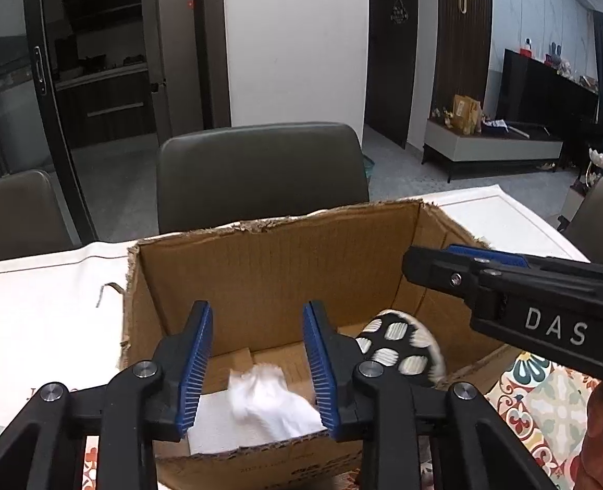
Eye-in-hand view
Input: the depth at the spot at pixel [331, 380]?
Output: 8.3cm
